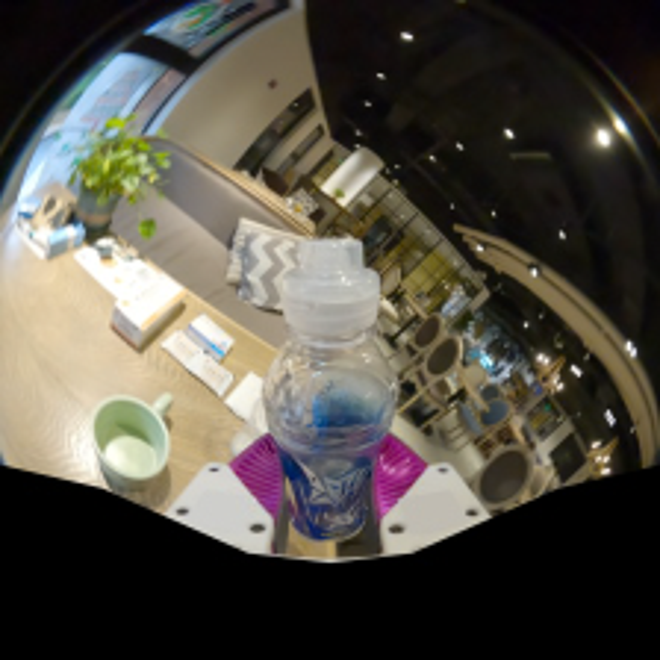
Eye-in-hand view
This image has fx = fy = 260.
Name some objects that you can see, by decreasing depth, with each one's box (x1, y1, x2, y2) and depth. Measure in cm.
white lamp shade: [321, 147, 383, 206]; 432.7 cm
round chair: [380, 265, 401, 298]; 385.4 cm
round chair: [480, 383, 501, 401]; 334.1 cm
round chair: [463, 362, 489, 389]; 317.5 cm
round chair: [460, 404, 483, 436]; 306.0 cm
round chair: [480, 398, 513, 427]; 291.0 cm
round chair: [407, 315, 445, 357]; 286.2 cm
round chair: [398, 336, 463, 412]; 238.6 cm
gray sofa: [112, 138, 303, 348]; 123.4 cm
round chair: [471, 445, 533, 513]; 121.5 cm
gray chevron pillow: [239, 233, 298, 312]; 118.8 cm
white tissue box: [112, 274, 186, 348]; 33.1 cm

